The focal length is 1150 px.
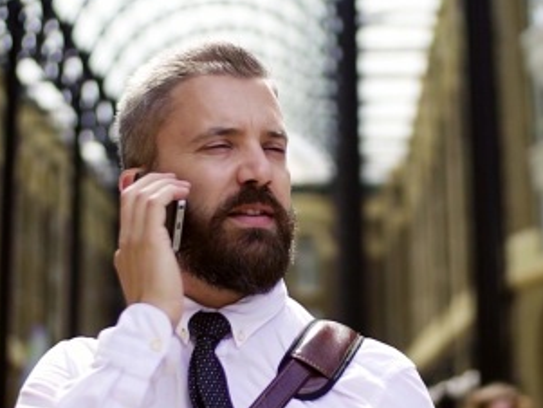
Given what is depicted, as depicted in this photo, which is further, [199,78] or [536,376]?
[536,376]

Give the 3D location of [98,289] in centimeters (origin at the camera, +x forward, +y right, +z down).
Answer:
(6420, -957, 474)

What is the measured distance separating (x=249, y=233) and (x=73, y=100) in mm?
24495

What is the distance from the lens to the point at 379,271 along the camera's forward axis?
70.4m

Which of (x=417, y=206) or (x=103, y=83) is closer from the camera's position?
(x=103, y=83)

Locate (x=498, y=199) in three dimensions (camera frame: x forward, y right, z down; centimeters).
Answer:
(1109, 220, -4)

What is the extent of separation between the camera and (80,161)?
1104 inches

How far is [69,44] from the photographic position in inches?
922

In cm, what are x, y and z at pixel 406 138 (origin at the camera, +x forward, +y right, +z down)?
(4604, 541, -263)

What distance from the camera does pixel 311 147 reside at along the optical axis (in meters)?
49.2

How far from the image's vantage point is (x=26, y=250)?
49451mm

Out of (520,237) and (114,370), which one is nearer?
(114,370)

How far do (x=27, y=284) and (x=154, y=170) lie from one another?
50.0 meters

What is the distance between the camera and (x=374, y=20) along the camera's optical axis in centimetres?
2349

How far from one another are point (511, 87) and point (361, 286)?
13923 millimetres

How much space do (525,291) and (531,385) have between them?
2.27 meters

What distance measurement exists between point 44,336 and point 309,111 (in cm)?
1568

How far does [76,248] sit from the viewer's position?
28.4 meters

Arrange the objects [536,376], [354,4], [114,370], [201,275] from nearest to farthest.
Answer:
[114,370] → [201,275] → [354,4] → [536,376]

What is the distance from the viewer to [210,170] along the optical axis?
168 centimetres

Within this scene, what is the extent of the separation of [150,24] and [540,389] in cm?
1256

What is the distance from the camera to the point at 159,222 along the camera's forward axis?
1589 millimetres

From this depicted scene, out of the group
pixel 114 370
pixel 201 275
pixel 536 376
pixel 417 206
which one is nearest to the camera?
pixel 114 370
